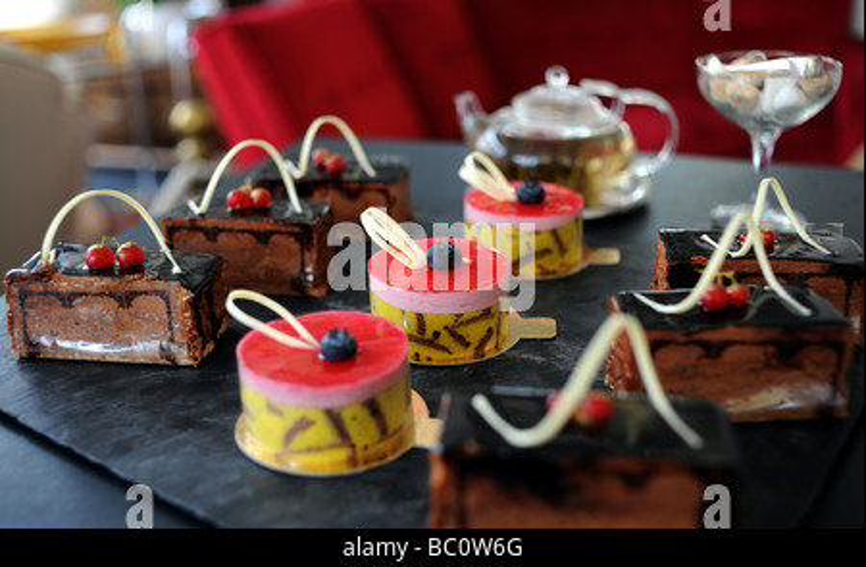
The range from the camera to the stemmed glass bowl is 98.3 cm.
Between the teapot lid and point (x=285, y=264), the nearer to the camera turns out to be point (x=285, y=264).
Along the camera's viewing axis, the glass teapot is 108.5 cm out.
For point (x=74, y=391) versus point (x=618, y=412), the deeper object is point (x=74, y=391).
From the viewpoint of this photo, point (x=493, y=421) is 69.0 cm away.
